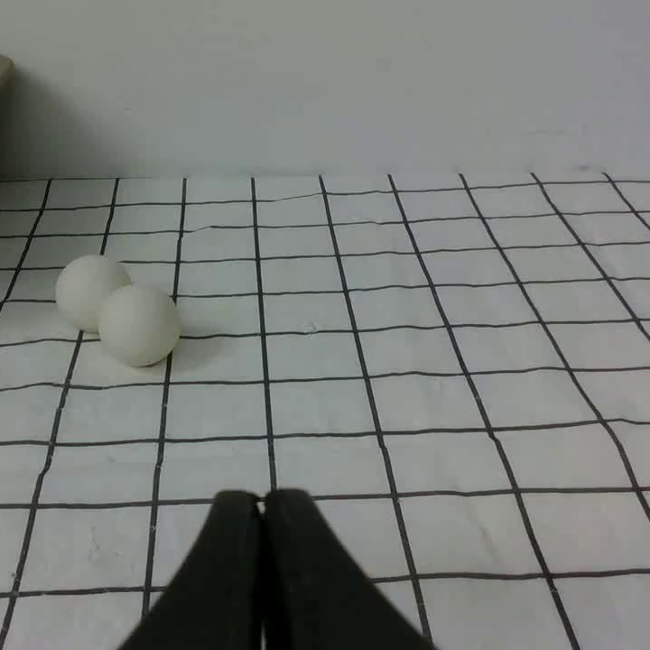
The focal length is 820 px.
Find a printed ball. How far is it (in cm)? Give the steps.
Pixel: (95, 276)
Edge pixels: (66, 319), (108, 259)
Span in the image = √((108 - 66)² + (319 - 259)²) = 73 px
Physical span ≈ 3.8 cm
Depth = focal length · physical span / span in the image = 820 · 3.8 / 73 = 42.7 cm
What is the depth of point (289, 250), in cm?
50.4
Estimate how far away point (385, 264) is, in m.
0.484
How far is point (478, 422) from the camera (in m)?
0.365
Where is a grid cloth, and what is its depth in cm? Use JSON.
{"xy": [484, 355], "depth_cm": 40.5}
